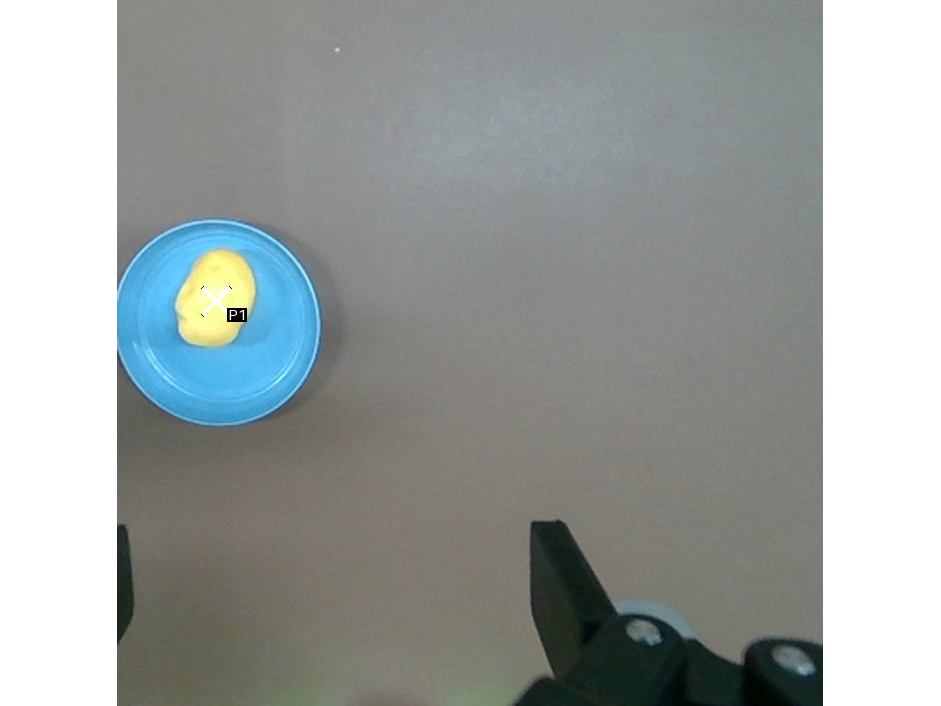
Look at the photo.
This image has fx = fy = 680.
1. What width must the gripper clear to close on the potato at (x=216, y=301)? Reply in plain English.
The breadth of the potato at (x=216, y=301) is about 6.5 cm.
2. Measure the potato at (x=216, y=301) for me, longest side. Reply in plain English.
Taking its longest dimension, the potato at (x=216, y=301) measures about 9.3 cm.
